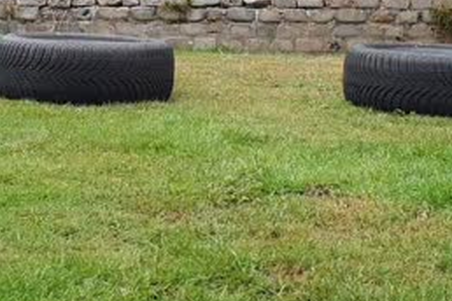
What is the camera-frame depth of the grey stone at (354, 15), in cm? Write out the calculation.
Edges: (334, 15), (368, 15)
Physical size parallel to the image plane ≈ 34.6 cm
Apparent size = 368 - 334 = 34 px
Focal length ≈ 990 px
Depth = focal length · physical size / apparent size = 990 · 34.6 / 34 = 1007.5 cm
